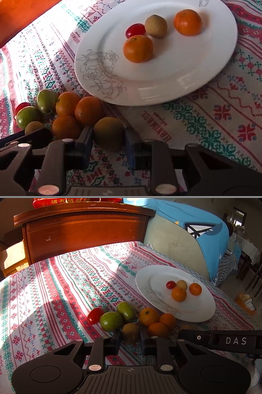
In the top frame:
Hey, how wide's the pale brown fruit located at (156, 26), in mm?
28
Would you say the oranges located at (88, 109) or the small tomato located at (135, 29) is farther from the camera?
small tomato
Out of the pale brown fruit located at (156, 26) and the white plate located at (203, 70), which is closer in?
white plate
